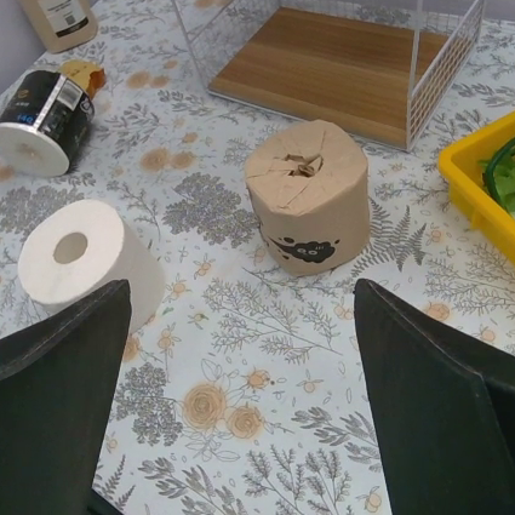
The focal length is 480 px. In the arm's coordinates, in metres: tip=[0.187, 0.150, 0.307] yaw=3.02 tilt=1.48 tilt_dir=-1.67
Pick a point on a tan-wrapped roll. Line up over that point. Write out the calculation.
Tan-wrapped roll: at (308, 175)
Where the gripper would land: (334, 454)
Gap right in the image ≈ 0.008 m (as if seen from straight overhead; perspective puts the point's pixel left of the landing spot)
Gap up in the image ≈ 0.208 m
Image right, in the arm's axes = (cos(yaw), sin(yaw)) = (cos(3.02), sin(3.02)) = (-0.993, 0.121)
Image up, in the arm's axes = (-sin(yaw), cos(yaw)) = (-0.121, -0.993)
Move = gap right * image right + gap up * image up = 0.008 * (-0.993, 0.121) + 0.208 * (-0.121, -0.993) = (-0.033, -0.206) m
Target = tip + move = (0.187, 0.150) + (-0.033, -0.206) = (0.154, -0.056) m
Distance to move = sqrt((-0.033)^2 + (-0.206)^2) = 0.209 m
Already lined up (within 0.02 m)? 0.209 >= 0.02, so no
